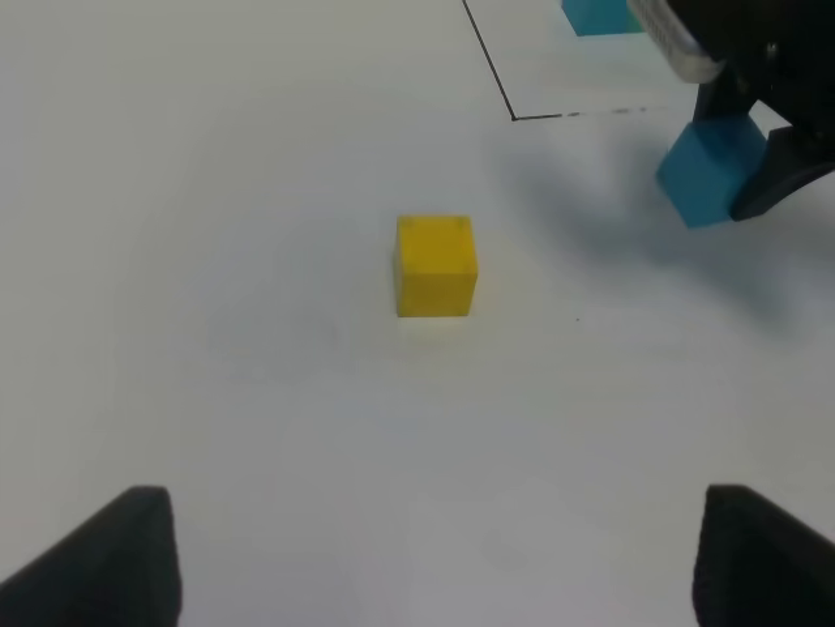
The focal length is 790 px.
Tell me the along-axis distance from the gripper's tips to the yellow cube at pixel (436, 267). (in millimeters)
Approximately 286 mm.
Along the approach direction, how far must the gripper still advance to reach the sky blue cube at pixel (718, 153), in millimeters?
Approximately 299 mm.
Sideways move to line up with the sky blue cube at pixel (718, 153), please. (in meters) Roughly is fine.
Right: 0.15 m.
